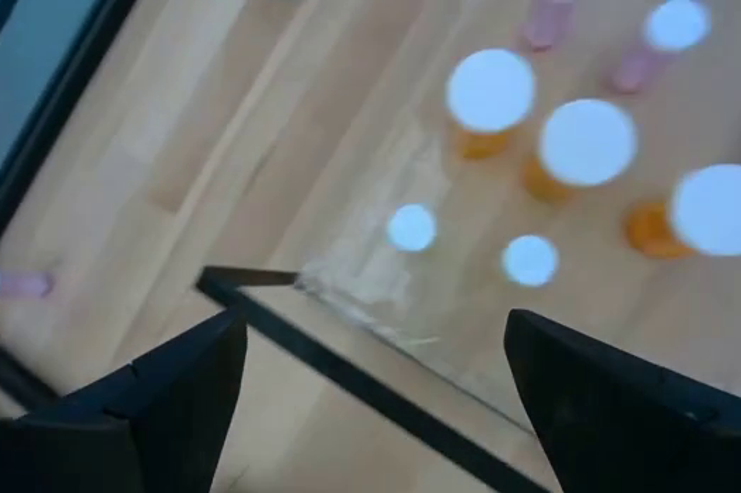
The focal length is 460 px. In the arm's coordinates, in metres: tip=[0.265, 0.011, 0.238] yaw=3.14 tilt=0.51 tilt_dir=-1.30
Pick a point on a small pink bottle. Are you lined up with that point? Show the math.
Small pink bottle: pixel (545, 28)
Where the gripper would land: (394, 329)
Error right in the image ~ 0.102 m
Error up in the image ~ 0.190 m
Image right, in the arm's axes = (cos(yaw), sin(yaw)) = (cos(3.14), sin(3.14)) = (-1.000, 0.002)
Image up, in the arm's axes = (-sin(yaw), cos(yaw)) = (-0.002, -1.000)
Move = error right * image right + error up * image up = 0.102 * (-1.000, 0.002) + 0.190 * (-0.002, -1.000) = (-0.102, -0.190) m
Target = tip + move = (0.265, 0.011) + (-0.102, -0.190) = (0.163, -0.179) m
Length of the move = sqrt((-0.102)**2 + (-0.190)**2) = 0.216 m
Lined up (within 0.02 m)? 0.216 >= 0.02, so no
